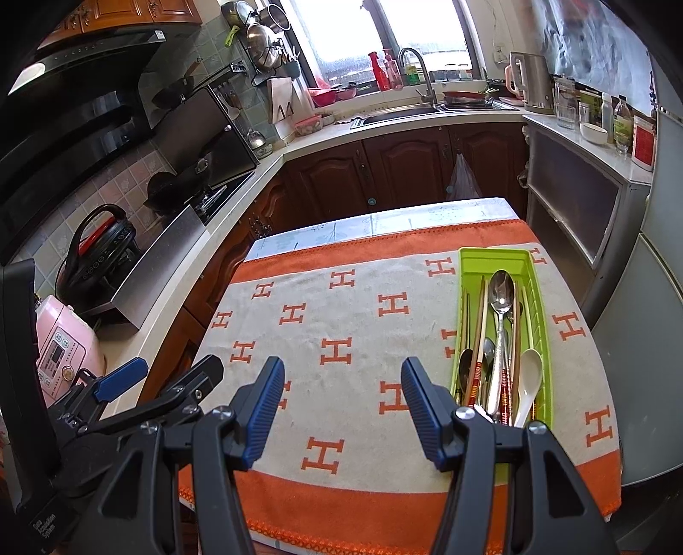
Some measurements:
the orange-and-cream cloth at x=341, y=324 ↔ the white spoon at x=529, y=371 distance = 28 centimetres.
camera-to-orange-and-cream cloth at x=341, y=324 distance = 40 centimetres.
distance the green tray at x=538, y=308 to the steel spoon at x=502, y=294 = 6 centimetres.
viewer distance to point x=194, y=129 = 81 centimetres.
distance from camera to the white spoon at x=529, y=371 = 24 centimetres.
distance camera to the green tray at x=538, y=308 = 27 centimetres.
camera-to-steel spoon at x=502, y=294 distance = 31 centimetres.
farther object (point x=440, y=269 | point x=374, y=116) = Point x=374, y=116.
